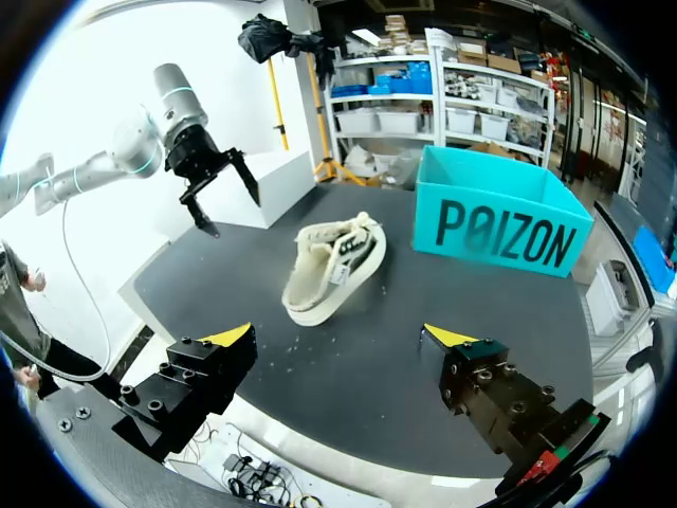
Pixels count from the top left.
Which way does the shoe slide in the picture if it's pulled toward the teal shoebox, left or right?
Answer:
Right.
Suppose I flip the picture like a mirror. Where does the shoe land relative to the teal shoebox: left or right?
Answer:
Right.
